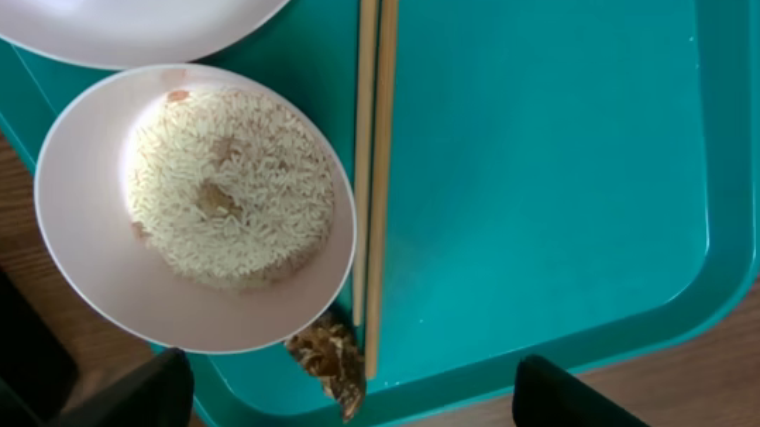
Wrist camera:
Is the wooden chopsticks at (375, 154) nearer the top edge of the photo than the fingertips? Yes.
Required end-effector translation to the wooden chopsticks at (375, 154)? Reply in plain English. Along the gripper's own axes, the wooden chopsticks at (375, 154) are offset from the fingertips by 0.4 in to the right, 0.2 in up and 5.0 in forward.
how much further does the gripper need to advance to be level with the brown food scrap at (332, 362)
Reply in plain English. The remaining forward travel before the fingers are even with the brown food scrap at (332, 362) is 4.1 in.
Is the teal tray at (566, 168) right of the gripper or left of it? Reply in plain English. In this image, the teal tray at (566, 168) sits on the gripper's right.
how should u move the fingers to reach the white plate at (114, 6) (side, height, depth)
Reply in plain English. To touch the white plate at (114, 6), the robot must shift its gripper 3.7 in to the left, 2.6 in up and 4.9 in forward.
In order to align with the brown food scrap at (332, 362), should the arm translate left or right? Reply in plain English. To line up with the brown food scrap at (332, 362), the gripper must shift left.
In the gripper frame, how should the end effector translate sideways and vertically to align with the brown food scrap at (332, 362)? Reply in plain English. The alignment correction needed for the brown food scrap at (332, 362) in the end effector's frame is 0.5 in to the left and 3.9 in down.
